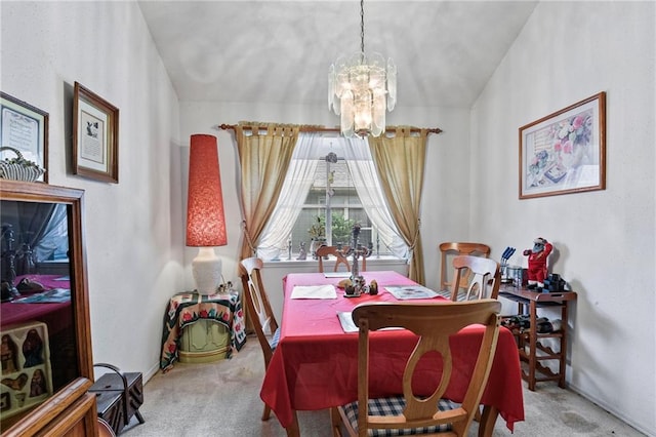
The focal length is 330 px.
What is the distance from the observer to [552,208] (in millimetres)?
2607

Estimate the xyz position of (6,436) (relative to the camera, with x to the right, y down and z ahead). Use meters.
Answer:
(-0.73, 0.50, 0.75)

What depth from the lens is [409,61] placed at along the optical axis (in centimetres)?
323

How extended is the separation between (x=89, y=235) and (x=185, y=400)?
1279 millimetres

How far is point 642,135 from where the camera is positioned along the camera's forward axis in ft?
6.35

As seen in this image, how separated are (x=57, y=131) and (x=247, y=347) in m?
2.31

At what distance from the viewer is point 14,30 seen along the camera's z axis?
1376 millimetres

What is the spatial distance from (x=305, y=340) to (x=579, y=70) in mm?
2653

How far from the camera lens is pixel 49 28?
1.58 meters

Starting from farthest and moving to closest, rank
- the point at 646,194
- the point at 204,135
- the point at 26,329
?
the point at 204,135
the point at 646,194
the point at 26,329

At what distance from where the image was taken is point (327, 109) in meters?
3.58

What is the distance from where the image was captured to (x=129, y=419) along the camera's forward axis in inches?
72.7

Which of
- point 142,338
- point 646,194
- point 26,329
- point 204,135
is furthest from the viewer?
point 204,135

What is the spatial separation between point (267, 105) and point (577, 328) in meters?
3.38

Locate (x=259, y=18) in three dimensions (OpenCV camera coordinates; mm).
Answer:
(-572, -1673, 2768)

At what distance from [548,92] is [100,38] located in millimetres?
3222

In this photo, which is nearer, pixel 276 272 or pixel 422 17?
pixel 422 17

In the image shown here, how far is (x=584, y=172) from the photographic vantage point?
2.33 m

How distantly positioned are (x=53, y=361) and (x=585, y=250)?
9.63 feet

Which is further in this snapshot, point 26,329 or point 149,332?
point 149,332

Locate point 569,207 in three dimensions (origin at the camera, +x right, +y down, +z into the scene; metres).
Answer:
(1.79, -0.08, 2.45)

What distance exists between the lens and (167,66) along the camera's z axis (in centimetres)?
304
